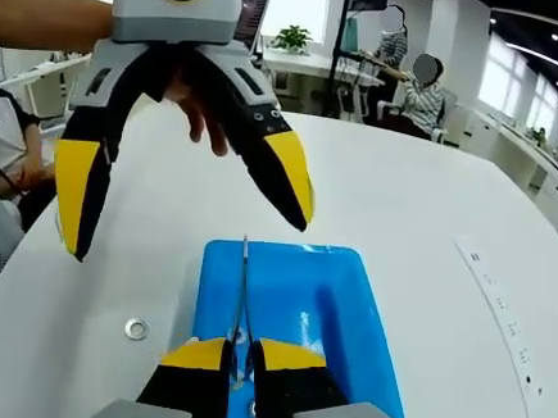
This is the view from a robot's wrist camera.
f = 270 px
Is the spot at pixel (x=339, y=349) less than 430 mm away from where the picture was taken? Yes.
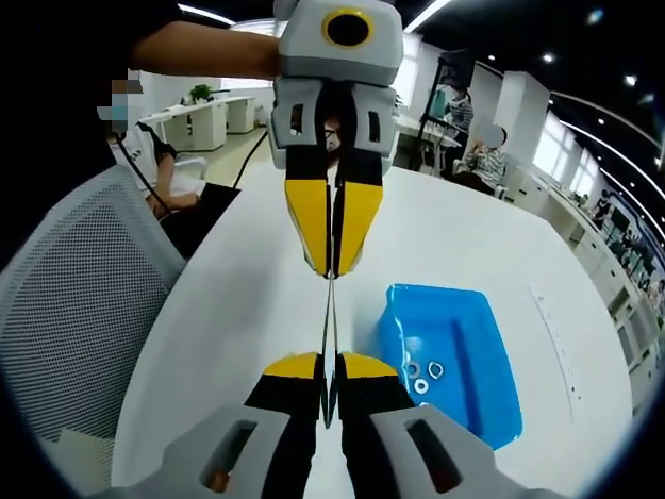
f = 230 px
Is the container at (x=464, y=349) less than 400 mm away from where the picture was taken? Yes.
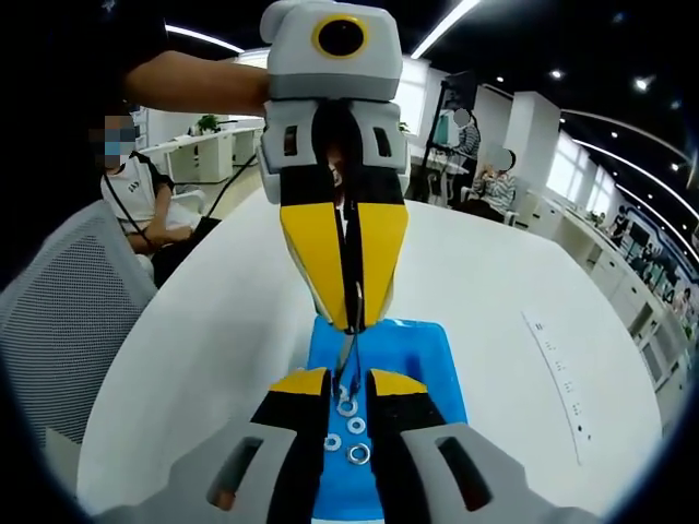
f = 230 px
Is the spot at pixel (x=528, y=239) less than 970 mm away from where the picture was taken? Yes.
